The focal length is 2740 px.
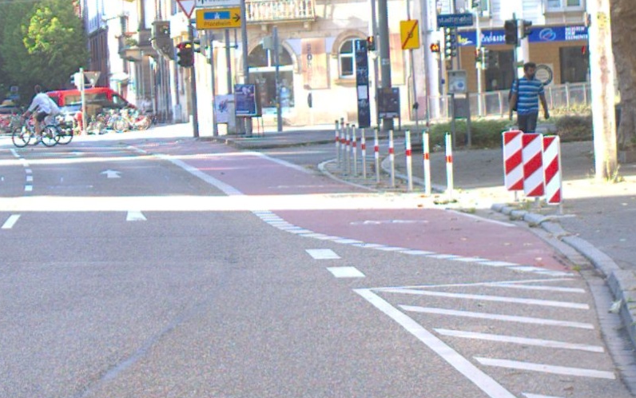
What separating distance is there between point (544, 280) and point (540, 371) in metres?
7.19

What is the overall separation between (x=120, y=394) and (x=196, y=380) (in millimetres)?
679

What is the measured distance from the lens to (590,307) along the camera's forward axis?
773 inches

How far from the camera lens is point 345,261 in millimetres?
25902

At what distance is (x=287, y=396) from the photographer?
1415 centimetres

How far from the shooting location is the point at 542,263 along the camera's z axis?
24.8 m

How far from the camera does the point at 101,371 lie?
608 inches

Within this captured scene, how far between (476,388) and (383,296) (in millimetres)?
6246

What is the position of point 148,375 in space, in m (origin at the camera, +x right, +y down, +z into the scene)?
(-0.95, 0.98, 15.36)

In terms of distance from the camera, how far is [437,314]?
1924 cm

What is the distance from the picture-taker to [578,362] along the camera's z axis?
15.9m

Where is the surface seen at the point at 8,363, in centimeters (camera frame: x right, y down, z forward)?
(-181, 95, 1595)

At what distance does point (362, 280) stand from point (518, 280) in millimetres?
1288

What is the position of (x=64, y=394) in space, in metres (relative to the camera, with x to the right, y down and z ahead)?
(-1.34, 1.03, 14.50)

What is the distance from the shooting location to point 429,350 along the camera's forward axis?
16.6m

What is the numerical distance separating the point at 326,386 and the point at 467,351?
2.10 metres

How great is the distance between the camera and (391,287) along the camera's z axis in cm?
2192
